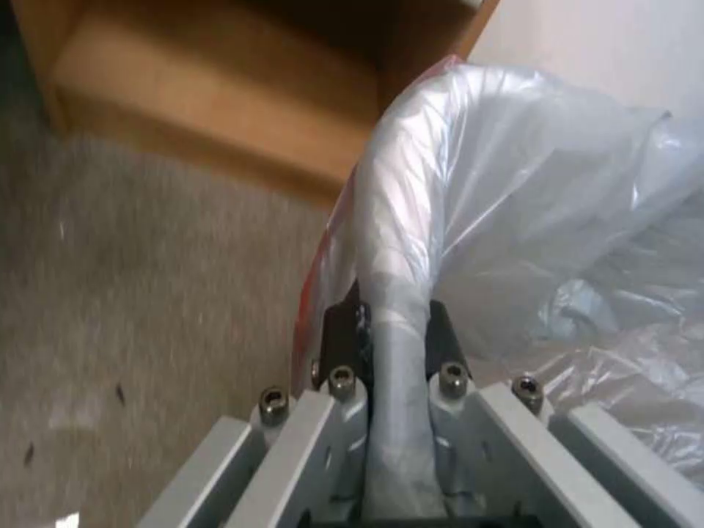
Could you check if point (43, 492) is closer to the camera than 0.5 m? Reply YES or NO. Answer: YES.
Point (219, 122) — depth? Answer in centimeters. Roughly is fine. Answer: Approximately 43 cm.
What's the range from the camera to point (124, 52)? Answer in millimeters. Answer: Approximately 413 mm.
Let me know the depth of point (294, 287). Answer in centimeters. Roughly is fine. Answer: Approximately 47 cm.
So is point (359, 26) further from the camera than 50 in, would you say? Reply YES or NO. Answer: NO.
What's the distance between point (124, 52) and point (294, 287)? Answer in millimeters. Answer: Approximately 290 mm.
